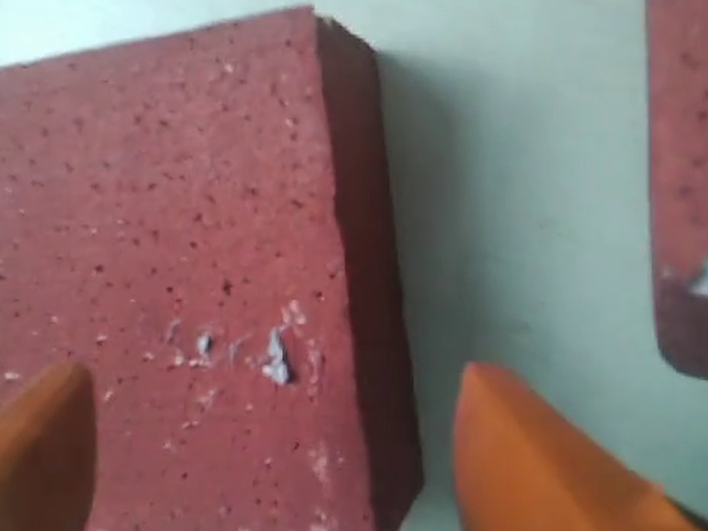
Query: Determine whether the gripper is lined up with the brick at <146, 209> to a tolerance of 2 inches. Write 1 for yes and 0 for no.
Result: 1
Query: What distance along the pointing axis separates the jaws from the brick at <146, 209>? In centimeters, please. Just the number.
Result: 6.1
